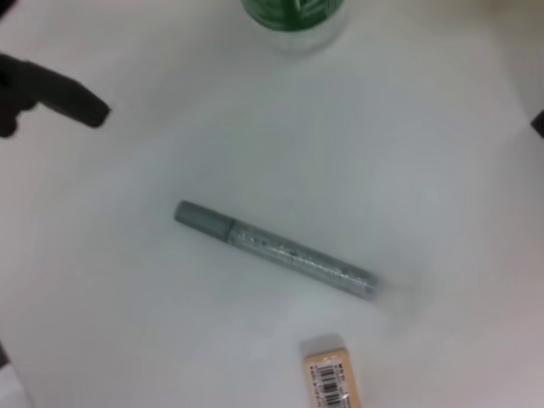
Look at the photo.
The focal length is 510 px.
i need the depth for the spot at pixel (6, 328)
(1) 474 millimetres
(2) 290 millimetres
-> 2
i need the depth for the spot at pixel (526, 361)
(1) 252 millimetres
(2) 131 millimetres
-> 1
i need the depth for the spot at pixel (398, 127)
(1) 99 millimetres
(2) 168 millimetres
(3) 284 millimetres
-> 3
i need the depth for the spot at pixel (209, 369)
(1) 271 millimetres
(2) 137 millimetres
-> 1
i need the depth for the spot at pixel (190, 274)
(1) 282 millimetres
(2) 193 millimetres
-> 1
